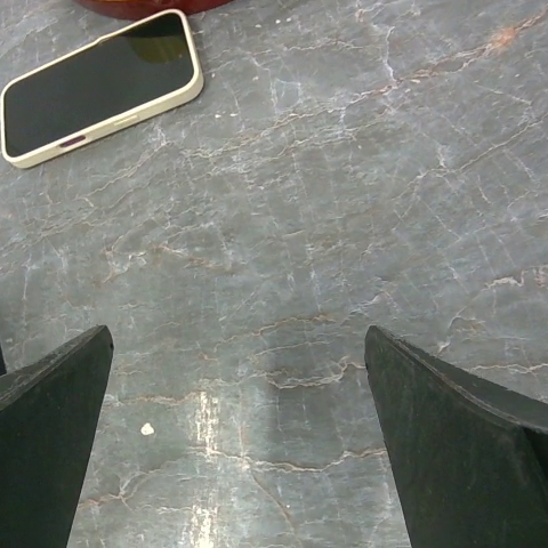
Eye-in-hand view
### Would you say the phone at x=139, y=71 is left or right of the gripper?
The phone at x=139, y=71? left.

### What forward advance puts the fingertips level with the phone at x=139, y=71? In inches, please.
The phone at x=139, y=71: 9 in.

